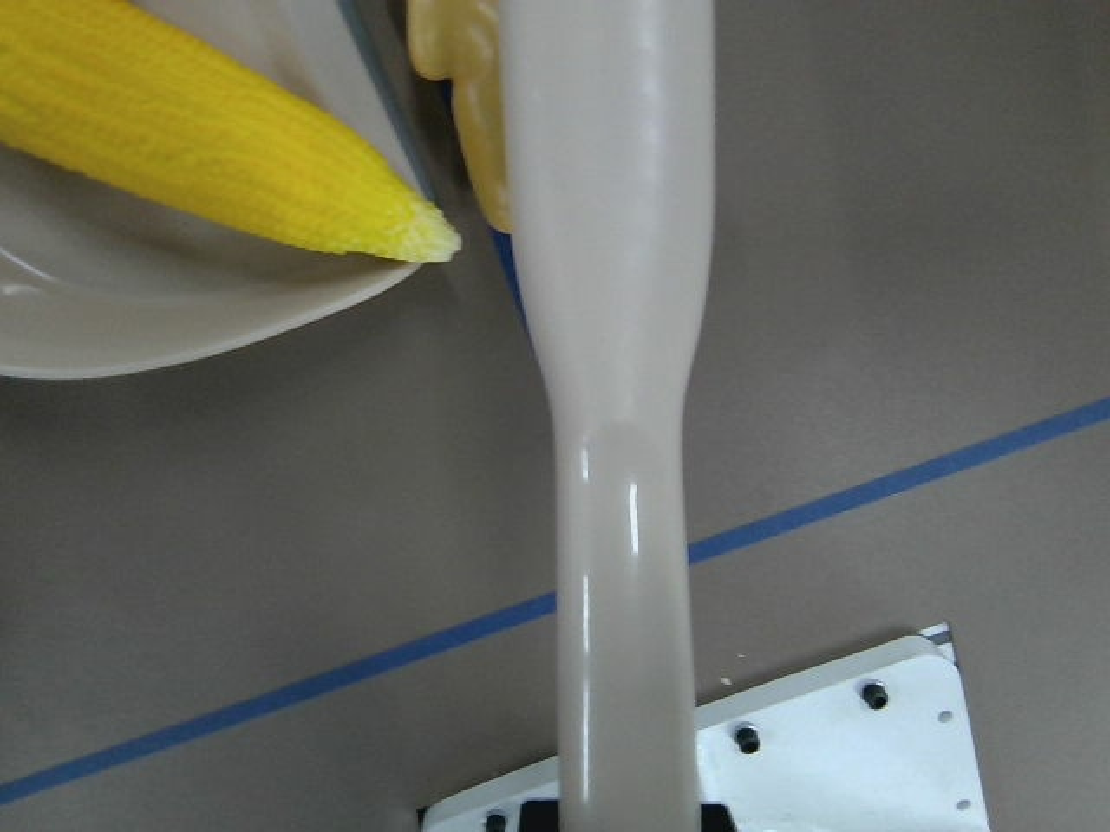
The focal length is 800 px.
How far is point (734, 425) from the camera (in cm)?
32.2
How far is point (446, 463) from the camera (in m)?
0.317
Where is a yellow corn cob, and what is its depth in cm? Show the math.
Location: (113, 94)
Opposite edges: (195, 213), (249, 70)
Size in pixels = √((249 − 195)² + (213 − 70)²) = 153 px
Actual size ≈ 4.3 cm
Depth = focal length × actual size / size in pixels = 800 × 4.3 / 153 = 22.5 cm
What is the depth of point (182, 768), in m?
0.356
